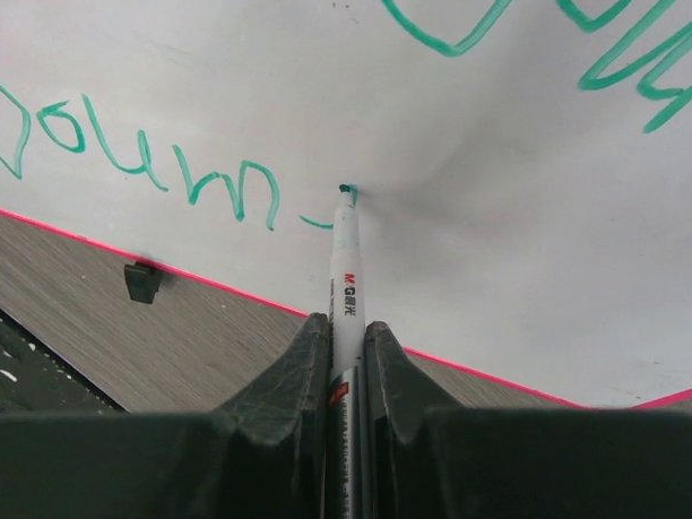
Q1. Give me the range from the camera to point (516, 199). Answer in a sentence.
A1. The range from the camera to point (516, 199) is 0.156 m.

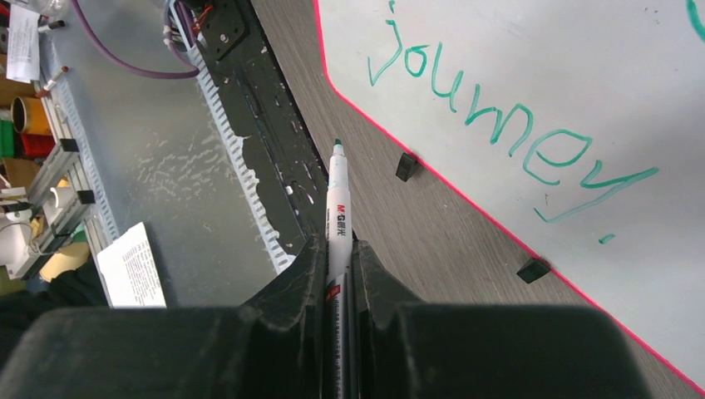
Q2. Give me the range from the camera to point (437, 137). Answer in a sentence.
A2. The range from the camera to point (437, 137) is 0.291 m.

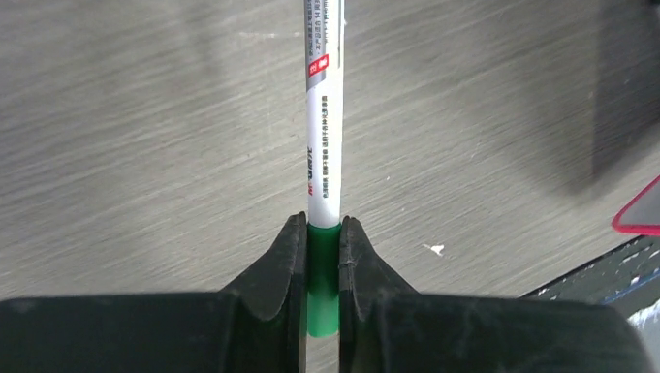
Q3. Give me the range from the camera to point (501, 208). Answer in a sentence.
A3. The range from the camera to point (501, 208) is 0.340 m.

